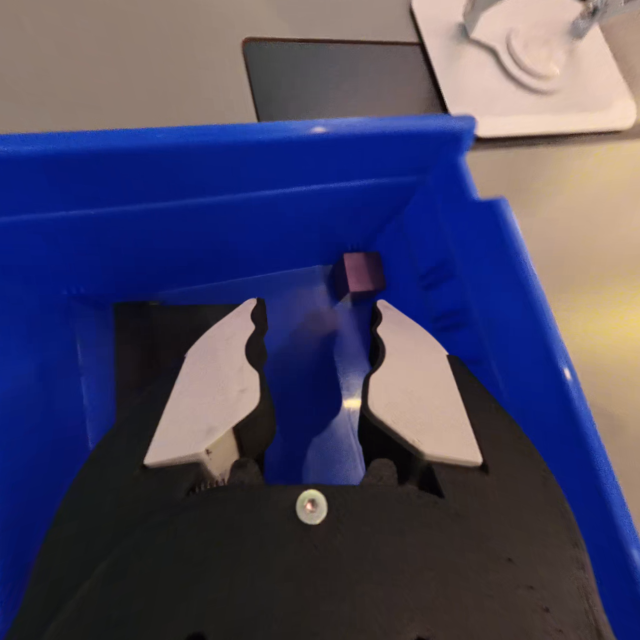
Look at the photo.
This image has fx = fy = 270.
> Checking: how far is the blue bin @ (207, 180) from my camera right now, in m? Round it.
0.10 metres
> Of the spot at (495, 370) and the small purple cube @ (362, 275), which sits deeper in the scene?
the small purple cube @ (362, 275)
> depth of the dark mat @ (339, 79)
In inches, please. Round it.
9 inches
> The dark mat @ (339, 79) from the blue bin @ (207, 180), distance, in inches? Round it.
8 inches
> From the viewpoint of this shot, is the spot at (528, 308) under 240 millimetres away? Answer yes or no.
yes
